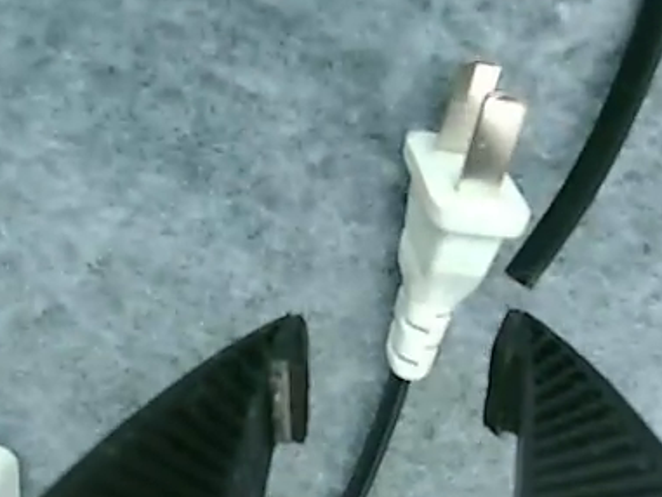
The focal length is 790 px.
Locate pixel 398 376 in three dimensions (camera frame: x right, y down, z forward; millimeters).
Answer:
(13, 25, 153)

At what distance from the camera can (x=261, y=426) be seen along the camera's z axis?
0.366ft

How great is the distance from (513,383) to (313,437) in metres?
0.059

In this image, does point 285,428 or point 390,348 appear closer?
point 285,428

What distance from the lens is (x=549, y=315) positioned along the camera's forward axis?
149mm

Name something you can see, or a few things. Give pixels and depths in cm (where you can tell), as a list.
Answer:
- white two-prong plug (454, 218): 12.5 cm
- loose black cable (642, 51)

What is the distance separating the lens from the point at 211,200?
14.5cm

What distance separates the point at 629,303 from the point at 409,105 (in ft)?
0.186

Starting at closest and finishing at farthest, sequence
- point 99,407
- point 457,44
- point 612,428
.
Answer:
point 612,428
point 457,44
point 99,407

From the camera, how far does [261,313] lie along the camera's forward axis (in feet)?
0.500

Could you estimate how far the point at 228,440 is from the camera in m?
0.102

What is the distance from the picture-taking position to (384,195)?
143 millimetres

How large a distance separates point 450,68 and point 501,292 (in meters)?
0.044

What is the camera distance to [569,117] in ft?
0.441

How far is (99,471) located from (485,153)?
2.85 inches

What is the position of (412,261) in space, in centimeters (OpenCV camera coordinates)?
(1.4, 0.2, 13.9)

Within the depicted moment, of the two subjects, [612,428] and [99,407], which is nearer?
[612,428]

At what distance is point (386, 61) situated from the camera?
13.4 cm
